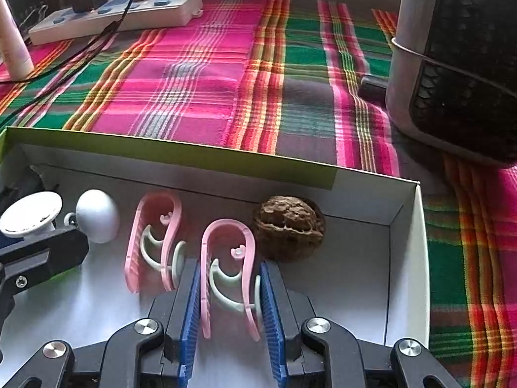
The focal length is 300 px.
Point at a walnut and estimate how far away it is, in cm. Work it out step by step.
Location: (288, 227)
Endpoints: (252, 228), (325, 228)
Size in the image = 325 − 252 = 73 px
Real size ≈ 3.0 cm
Depth = focal length × real size / size in the image = 300 × 3.0 / 73 = 12.3 cm
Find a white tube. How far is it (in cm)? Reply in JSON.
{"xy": [9, 40], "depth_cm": 24.2}
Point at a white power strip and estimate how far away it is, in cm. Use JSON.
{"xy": [170, 9], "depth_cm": 28.7}
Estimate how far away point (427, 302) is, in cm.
8.1
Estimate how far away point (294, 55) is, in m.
0.246
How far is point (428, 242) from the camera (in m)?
0.132
